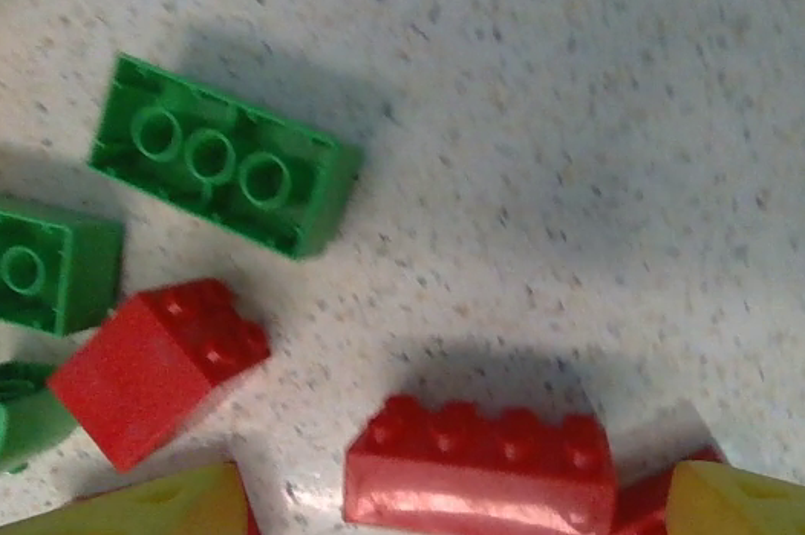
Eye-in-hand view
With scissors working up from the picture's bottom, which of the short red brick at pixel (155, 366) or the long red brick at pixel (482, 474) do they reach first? the long red brick
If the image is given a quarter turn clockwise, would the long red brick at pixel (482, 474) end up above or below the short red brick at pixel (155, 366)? below
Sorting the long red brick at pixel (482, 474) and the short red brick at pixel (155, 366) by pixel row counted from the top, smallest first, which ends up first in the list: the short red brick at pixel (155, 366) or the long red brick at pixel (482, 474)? the short red brick
